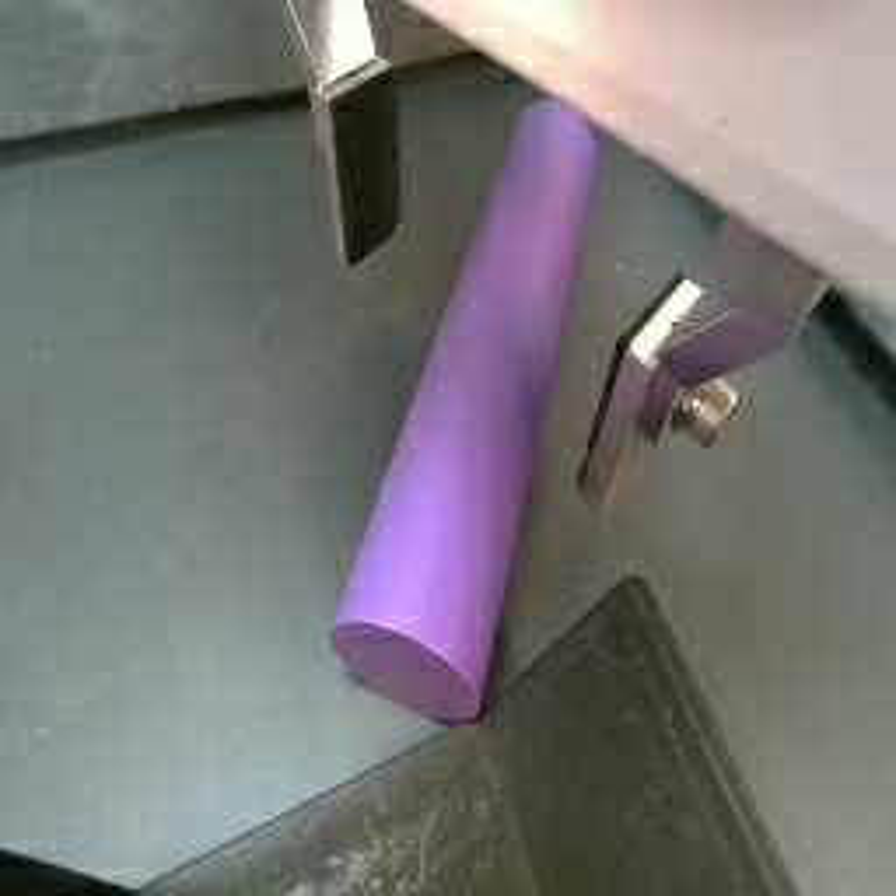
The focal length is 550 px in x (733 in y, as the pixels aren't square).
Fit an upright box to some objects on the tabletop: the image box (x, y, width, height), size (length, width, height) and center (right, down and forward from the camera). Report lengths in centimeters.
1. purple cylinder: [332, 102, 263, 619]; [14.5, 3.0, 3.2]; [1.4, -1.9, 15.2] cm

